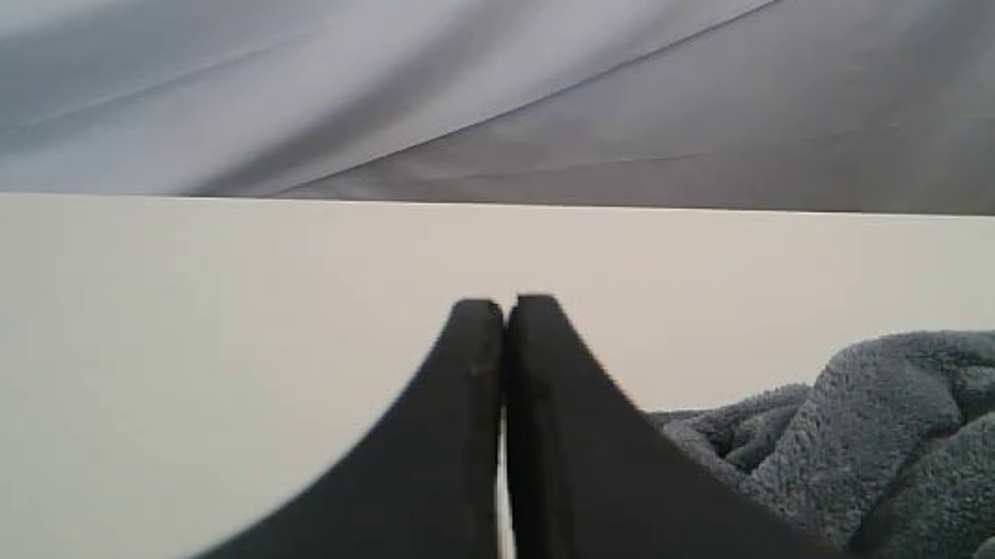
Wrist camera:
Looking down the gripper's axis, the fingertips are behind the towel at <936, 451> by 6.1 centimetres.
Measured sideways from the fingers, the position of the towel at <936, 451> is 9.1 centimetres to the right.
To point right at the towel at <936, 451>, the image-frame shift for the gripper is down.
